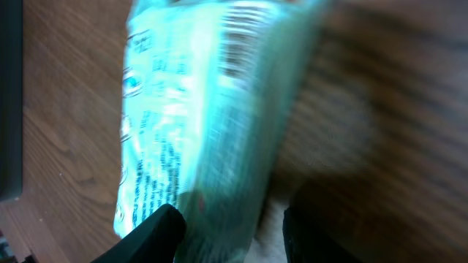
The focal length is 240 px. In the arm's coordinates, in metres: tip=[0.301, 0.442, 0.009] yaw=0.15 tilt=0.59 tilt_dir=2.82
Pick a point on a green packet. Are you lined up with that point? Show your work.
Green packet: at (216, 53)
Going straight down, the gripper lands at: (242, 208)
Offset right in the image ≈ -0.014 m
Offset up in the image ≈ 0.065 m
Image right, in the arm's axes = (cos(yaw), sin(yaw)) = (cos(0.15), sin(0.15)) = (0.989, 0.149)
Image up, in the arm's axes = (-sin(yaw), cos(yaw)) = (-0.149, 0.989)
Move = offset right × image right + offset up × image up = -0.014 × (0.989, 0.149) + 0.065 × (-0.149, 0.989) = (-0.024, 0.062) m
Goal = tip + move = (0.301, 0.442) + (-0.024, 0.062) = (0.277, 0.504) m
Distance to move = √((-0.024)² + 0.062²) = 0.066 m
Lined up (within 0.02 m)? 0.066 ≥ 0.02, so no
